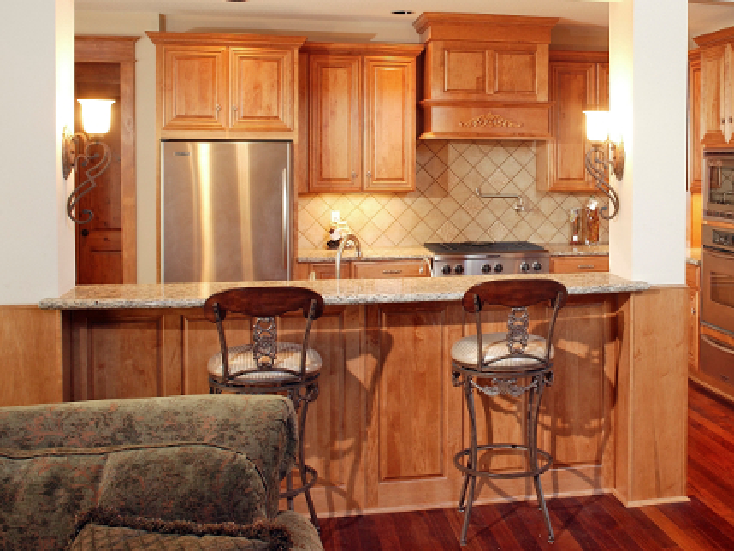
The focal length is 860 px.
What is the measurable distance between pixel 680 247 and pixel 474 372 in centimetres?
113

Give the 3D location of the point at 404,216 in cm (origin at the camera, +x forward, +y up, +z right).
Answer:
(608, 42, 27)

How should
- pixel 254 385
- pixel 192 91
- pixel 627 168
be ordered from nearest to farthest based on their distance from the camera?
pixel 254 385, pixel 627 168, pixel 192 91

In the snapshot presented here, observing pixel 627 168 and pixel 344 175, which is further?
pixel 344 175

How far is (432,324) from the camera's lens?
3549mm

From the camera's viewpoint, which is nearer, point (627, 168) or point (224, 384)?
point (224, 384)

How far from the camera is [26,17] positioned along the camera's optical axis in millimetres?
3145

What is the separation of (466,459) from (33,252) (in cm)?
190

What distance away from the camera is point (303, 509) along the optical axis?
139 inches

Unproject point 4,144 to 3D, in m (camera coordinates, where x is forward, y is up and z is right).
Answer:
(3.15, 0.48, -1.32)

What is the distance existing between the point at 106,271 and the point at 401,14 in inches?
112

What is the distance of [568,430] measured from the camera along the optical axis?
3.70 meters

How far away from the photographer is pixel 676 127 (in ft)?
11.7

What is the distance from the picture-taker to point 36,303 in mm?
3207

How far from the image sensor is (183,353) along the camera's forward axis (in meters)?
3.41

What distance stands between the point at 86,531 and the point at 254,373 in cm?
155

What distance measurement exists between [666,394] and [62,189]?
2.59m

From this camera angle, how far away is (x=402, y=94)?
5.70 meters

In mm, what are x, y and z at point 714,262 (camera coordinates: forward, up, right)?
(5262, 79, 2151)

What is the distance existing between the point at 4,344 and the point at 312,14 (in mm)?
3231

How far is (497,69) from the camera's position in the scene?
5628mm

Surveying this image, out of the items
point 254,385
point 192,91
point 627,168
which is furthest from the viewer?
point 192,91
